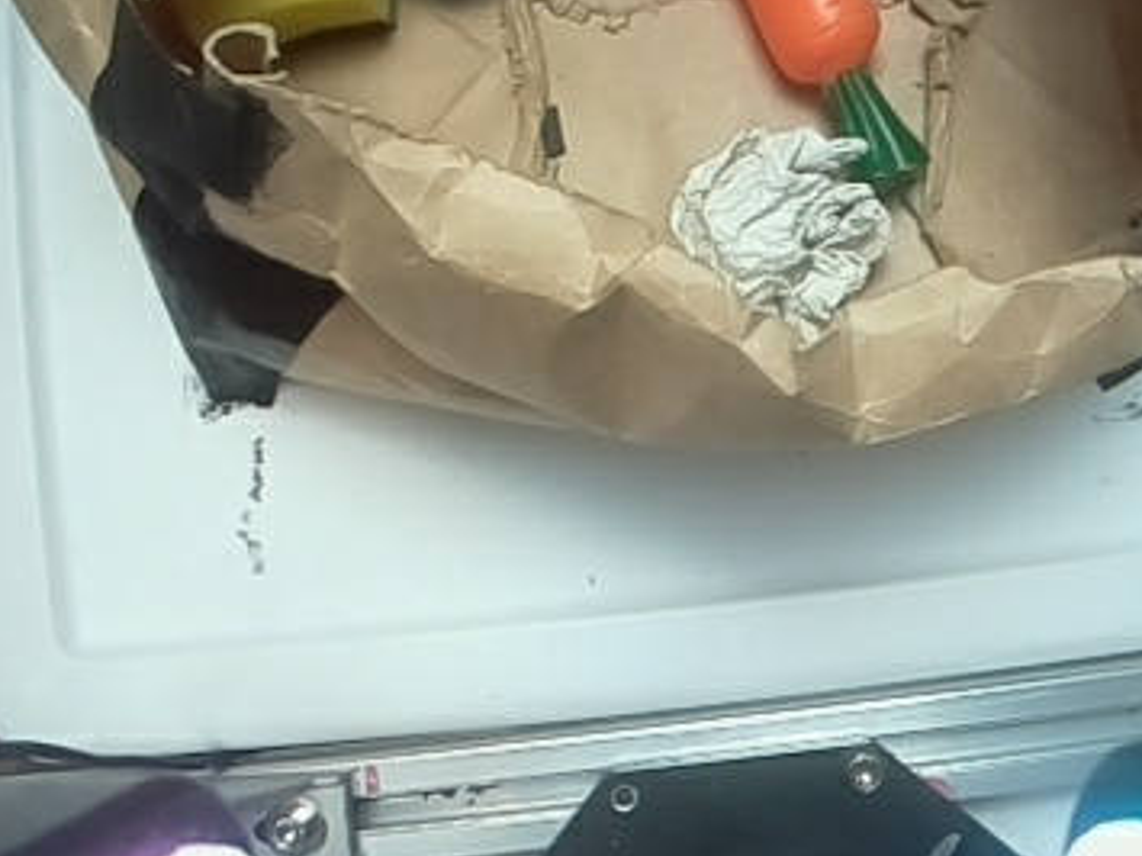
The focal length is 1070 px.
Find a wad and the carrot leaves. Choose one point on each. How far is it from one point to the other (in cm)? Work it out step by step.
Wad: at (786, 217), depth ~ 25.5 cm
Carrot leaves: at (876, 136), depth ~ 26.7 cm
Gap in the image plane ~ 3.4 cm
Depth gap = 26.7 - 25.5 = 1.2 cm
Total distance = sqrt(gap in the image plane**2 + depth gap**2) = sqrt(3.4**2 + 1.2**2) = 3.6 cm
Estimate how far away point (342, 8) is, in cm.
27.2
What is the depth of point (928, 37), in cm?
28.0
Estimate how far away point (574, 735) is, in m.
0.278
